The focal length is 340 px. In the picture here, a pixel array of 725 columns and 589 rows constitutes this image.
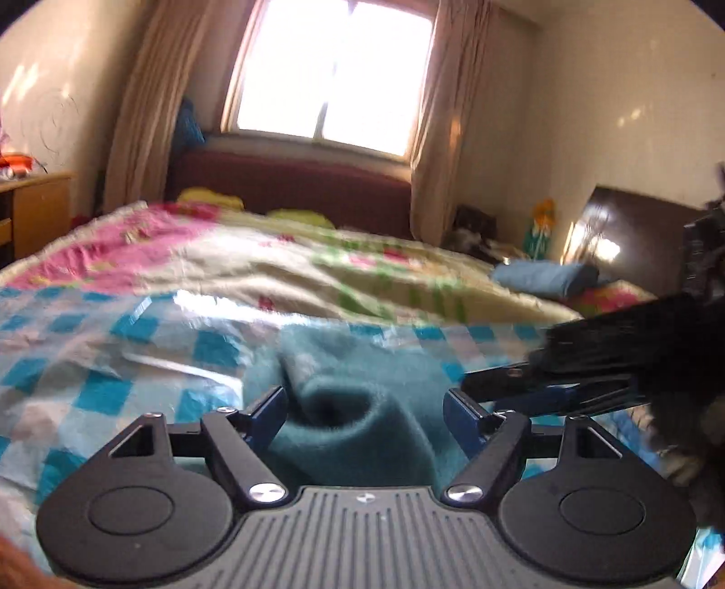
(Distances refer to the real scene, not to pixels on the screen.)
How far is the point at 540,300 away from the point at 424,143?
147.8 centimetres

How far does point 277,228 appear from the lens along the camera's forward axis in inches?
43.57

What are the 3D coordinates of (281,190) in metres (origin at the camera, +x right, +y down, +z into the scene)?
(-0.534, -0.804, 2.014)

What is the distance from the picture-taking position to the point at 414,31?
1892 millimetres

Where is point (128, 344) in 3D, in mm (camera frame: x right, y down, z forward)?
(-275, 32, 322)

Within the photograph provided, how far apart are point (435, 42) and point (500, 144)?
0.889 m

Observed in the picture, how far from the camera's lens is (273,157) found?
6.663 feet

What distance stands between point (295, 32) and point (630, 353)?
2.825 metres

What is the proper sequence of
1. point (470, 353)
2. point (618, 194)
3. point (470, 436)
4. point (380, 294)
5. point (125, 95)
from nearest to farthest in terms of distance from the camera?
1. point (470, 436)
2. point (470, 353)
3. point (380, 294)
4. point (618, 194)
5. point (125, 95)

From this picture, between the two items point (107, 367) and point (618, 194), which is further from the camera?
point (618, 194)

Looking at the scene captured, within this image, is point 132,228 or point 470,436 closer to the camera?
point 470,436

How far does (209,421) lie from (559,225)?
2113mm

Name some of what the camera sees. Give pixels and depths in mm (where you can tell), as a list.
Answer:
- teal fleece garment [354, 408]
- checkered sheet [91, 363]: 276 mm

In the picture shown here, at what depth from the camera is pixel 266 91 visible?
2.005m

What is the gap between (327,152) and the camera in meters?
2.133

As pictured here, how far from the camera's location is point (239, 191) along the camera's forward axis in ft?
6.436

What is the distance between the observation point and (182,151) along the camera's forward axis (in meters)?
1.836

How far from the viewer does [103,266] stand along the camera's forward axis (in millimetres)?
548
